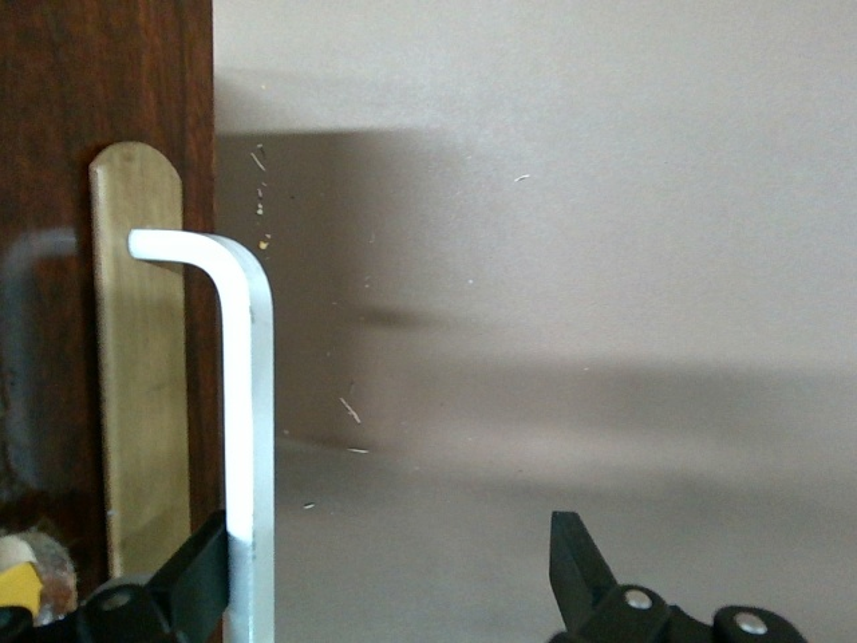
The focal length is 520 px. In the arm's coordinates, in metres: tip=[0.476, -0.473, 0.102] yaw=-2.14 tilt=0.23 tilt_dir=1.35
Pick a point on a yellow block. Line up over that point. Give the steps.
Yellow block: at (24, 592)
Where the gripper would land: (458, 411)
Error right in the image ≈ -0.073 m
Error up in the image ≈ 0.009 m (measured parallel to the ground, though from here the point appears below the landing spot)
Image right, in the arm's axes = (cos(yaw), sin(yaw)) = (cos(-2.14), sin(-2.14)) = (-0.539, -0.842)
Image up, in the arm's axes = (-sin(yaw), cos(yaw)) = (0.842, -0.539)
Move = error right × image right + error up × image up = -0.073 × (-0.539, -0.842) + 0.009 × (0.842, -0.539) = (0.047, 0.057) m
Goal = tip + move = (0.476, -0.473) + (0.047, 0.057) = (0.523, -0.416) m
Distance to move = √(0.047² + 0.057²) = 0.074 m
Lined up before the move (within 0.02 m)? 0.074 ≥ 0.02, so no
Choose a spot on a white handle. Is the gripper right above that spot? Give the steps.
White handle: at (233, 268)
Where the gripper would land: (458, 411)
Error right in the image ≈ -0.029 m
Error up in the image ≈ 0.082 m
Image right, in the arm's axes = (cos(yaw), sin(yaw)) = (cos(-2.14), sin(-2.14)) = (-0.539, -0.842)
Image up, in the arm's axes = (-sin(yaw), cos(yaw)) = (0.842, -0.539)
Move = error right × image right + error up × image up = -0.029 × (-0.539, -0.842) + 0.082 × (0.842, -0.539) = (0.085, -0.020) m
Goal = tip + move = (0.476, -0.473) + (0.085, -0.020) = (0.561, -0.493) m
Distance to move = √(0.085² + (-0.020)²) = 0.087 m
Lined up (within 0.02 m)? 0.087 ≥ 0.02, so no
